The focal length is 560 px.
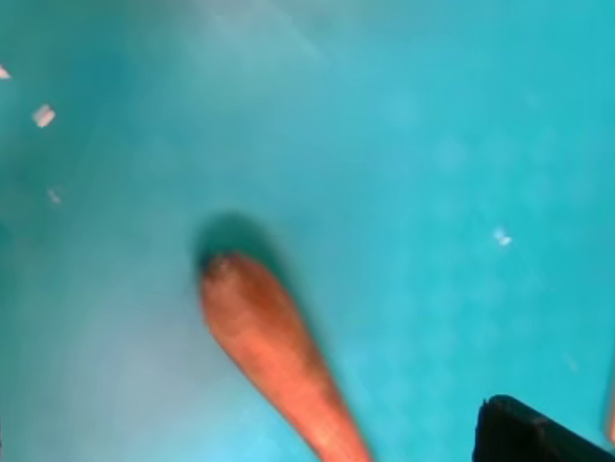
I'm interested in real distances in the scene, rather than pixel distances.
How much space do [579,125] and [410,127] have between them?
0.209 ft

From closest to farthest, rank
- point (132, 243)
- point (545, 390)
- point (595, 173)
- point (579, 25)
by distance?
point (132, 243) < point (579, 25) < point (595, 173) < point (545, 390)

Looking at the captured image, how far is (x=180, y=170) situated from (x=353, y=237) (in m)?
0.063

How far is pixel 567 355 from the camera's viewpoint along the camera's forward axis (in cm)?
23.9

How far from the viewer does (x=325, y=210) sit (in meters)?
0.189

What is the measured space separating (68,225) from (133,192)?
23 millimetres

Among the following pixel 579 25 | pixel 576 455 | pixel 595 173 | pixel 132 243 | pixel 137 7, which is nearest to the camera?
pixel 576 455

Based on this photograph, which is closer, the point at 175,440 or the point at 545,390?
the point at 175,440

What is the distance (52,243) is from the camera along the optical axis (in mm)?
166

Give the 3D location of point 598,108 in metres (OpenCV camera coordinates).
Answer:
(0.100, -0.043, 0.207)

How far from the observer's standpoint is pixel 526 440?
0.085 m

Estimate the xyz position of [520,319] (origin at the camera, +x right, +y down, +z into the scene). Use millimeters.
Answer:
(80, 34, 227)

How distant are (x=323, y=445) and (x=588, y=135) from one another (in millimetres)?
142

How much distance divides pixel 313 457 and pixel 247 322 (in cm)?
7.8

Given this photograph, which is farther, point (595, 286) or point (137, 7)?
point (595, 286)

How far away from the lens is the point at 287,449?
0.710 feet

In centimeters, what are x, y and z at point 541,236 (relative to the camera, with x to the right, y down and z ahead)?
(8.5, 0.2, 21.7)

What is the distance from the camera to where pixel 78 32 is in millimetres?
150

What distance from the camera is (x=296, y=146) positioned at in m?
0.179

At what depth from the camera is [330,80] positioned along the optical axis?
176 mm

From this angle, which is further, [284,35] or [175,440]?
[175,440]

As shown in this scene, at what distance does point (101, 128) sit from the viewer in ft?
0.525

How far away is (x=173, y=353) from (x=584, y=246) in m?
0.157
